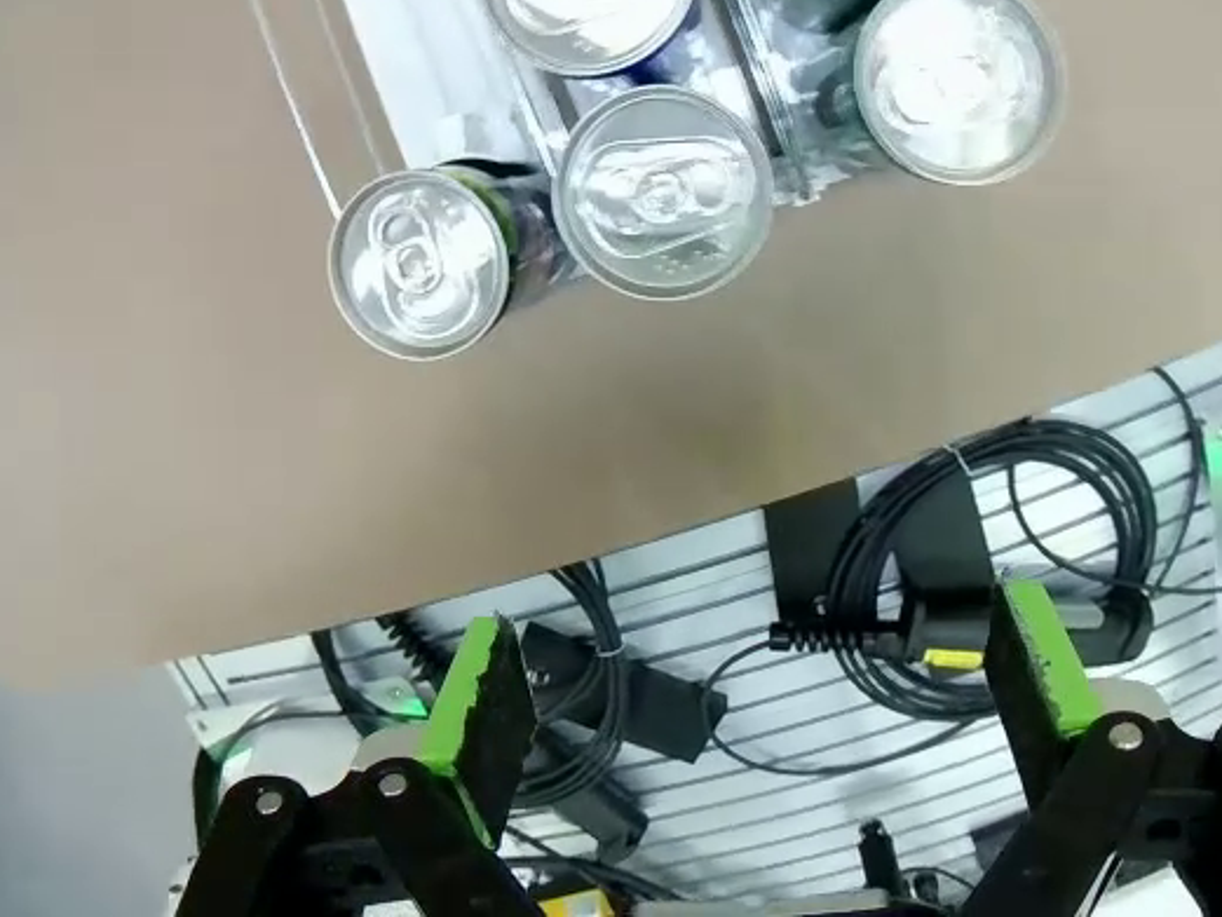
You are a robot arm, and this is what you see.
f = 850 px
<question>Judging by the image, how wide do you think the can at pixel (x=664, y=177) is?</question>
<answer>I'd put it at 51mm.</answer>
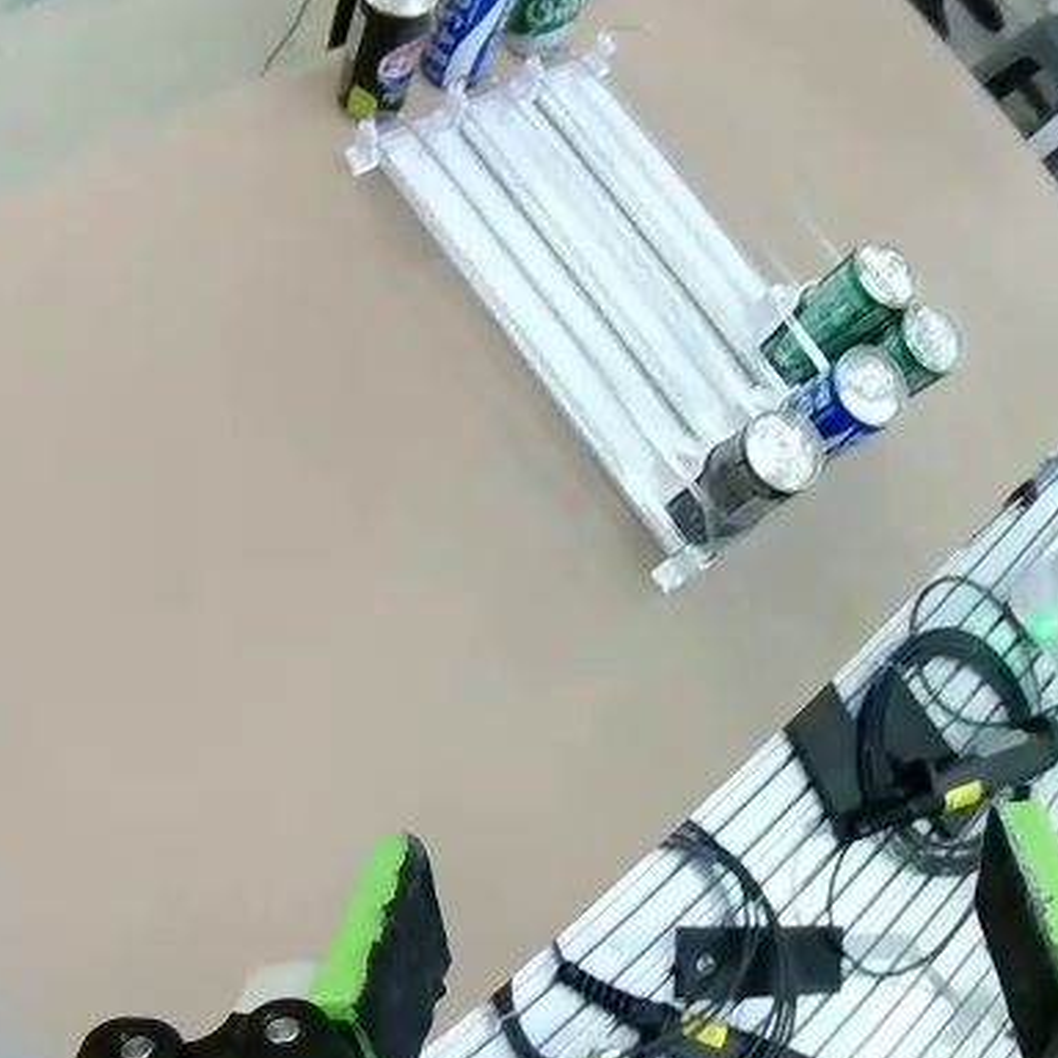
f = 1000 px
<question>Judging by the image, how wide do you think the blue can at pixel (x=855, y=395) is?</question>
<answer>I'd put it at 65mm.</answer>
